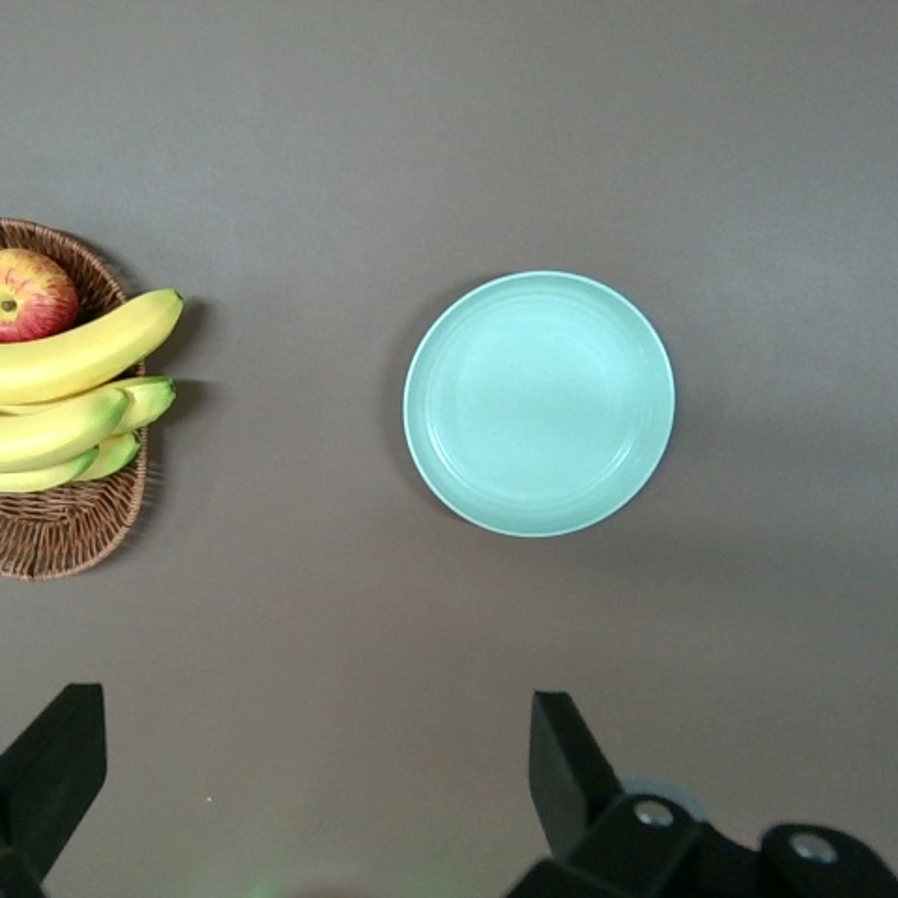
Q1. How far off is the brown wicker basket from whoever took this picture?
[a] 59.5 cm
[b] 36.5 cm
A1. [a] 59.5 cm

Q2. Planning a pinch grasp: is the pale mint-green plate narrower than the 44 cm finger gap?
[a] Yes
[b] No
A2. [a] Yes

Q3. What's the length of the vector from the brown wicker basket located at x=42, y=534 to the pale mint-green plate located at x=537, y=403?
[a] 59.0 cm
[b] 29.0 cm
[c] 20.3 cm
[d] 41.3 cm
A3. [d] 41.3 cm

